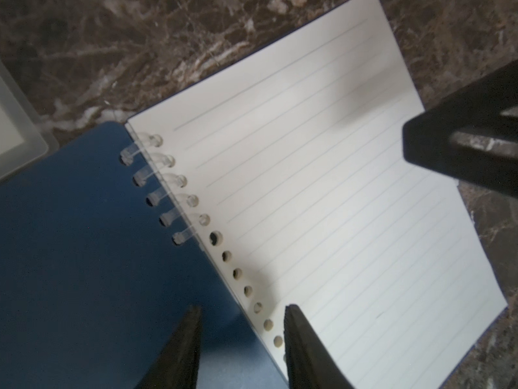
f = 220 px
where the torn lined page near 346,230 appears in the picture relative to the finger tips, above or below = above
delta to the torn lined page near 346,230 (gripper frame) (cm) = 5.8 to the right, then 1.7 up, then 3.7 forward
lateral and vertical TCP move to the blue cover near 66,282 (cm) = 7.1 to the left, then 1.8 up
